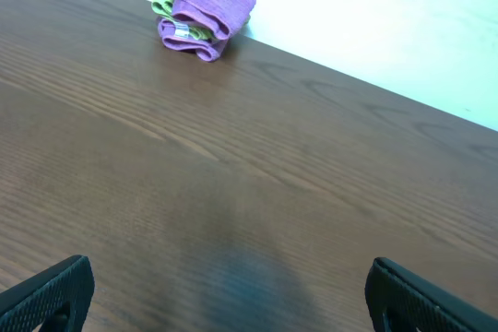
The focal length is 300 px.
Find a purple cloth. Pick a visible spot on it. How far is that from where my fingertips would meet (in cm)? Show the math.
Where the fingertips would meet: pixel (224, 272), depth: about 9.5 cm
Purple cloth: pixel (221, 15), depth: about 41.0 cm
Ahead = object depth - fingertip depth = 41.0 - 9.5 = 31.5 cm
Right of the fingertips: about -0.7 cm
Down from the fingertips: about -24.2 cm
Distance = sqrt(ahead^2 + right^2 + down^2) = sqrt(31.5^2 + (-0.7)^2 + (-24.2)^2) = 39.7 cm
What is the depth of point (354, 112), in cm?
48.3
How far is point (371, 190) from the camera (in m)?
0.359
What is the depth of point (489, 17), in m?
0.487
